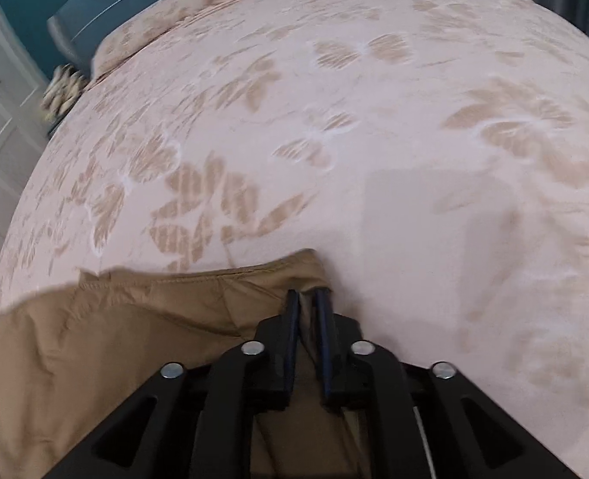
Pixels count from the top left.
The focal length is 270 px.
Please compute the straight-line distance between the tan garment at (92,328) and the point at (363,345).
about 205 millimetres
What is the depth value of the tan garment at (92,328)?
about 159 millimetres
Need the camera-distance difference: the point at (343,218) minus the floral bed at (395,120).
about -24 millimetres
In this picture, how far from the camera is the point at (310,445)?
about 88 millimetres
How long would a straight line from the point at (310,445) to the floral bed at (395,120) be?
about 200 millimetres
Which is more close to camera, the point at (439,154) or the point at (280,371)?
the point at (280,371)
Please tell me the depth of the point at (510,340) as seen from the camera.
about 86 millimetres
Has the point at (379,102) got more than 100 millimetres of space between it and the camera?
yes
